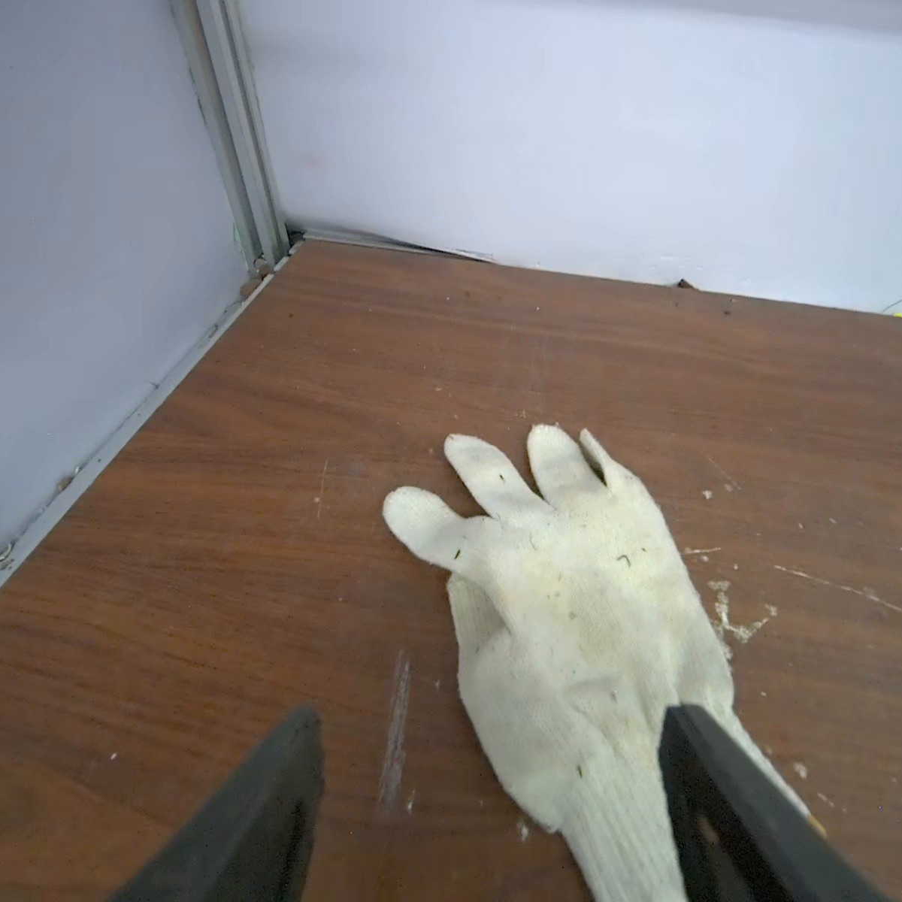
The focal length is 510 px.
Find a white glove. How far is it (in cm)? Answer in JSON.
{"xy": [572, 610], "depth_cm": 21.1}
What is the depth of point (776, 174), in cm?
37.0
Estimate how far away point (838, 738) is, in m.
0.190
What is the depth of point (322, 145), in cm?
40.7
